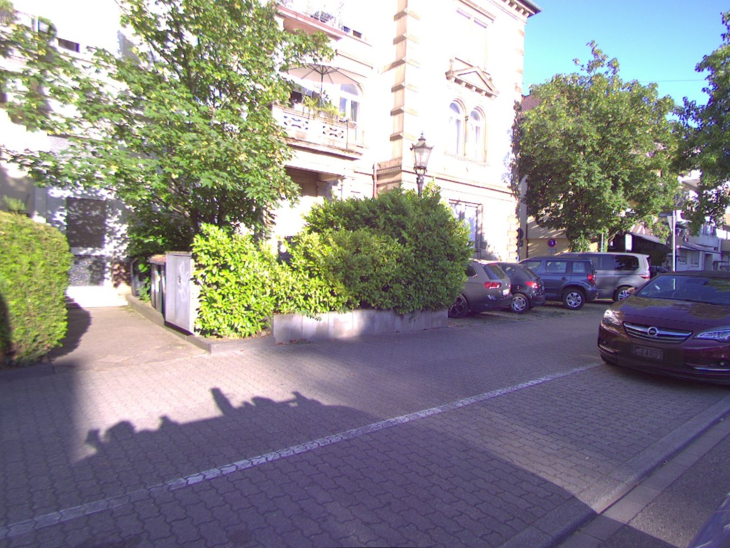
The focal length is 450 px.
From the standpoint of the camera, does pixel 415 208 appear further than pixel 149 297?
No

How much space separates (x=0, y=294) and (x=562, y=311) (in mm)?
12638

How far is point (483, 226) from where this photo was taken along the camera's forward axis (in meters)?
19.6

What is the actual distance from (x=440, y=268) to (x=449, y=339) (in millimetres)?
1487

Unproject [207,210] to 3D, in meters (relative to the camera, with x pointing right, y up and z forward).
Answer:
(-2.85, 1.10, 8.31)

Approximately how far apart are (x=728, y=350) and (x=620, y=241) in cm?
2903

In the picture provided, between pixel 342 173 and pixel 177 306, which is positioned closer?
pixel 177 306

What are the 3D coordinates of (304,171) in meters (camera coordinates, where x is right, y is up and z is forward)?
(-2.08, 3.39, 15.71)

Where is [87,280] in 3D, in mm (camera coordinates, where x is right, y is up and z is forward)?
(-6500, -139, 10846)

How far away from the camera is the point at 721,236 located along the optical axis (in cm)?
4195

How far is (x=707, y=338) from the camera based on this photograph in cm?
527

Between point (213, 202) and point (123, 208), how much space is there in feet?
15.3

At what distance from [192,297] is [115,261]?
527 centimetres

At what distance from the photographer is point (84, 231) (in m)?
10.8

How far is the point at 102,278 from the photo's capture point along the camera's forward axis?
11.0 metres

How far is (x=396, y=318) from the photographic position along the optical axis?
28.4ft

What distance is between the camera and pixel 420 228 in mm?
8806

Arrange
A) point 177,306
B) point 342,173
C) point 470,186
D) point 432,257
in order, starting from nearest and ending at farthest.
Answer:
point 177,306 < point 432,257 < point 342,173 < point 470,186

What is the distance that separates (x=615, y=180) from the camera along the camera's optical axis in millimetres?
18592

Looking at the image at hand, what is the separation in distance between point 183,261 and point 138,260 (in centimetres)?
344

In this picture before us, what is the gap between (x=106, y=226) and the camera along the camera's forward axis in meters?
11.2

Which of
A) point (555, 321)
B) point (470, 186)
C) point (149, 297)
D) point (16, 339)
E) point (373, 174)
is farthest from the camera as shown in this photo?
point (470, 186)

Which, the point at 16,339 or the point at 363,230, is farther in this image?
the point at 363,230
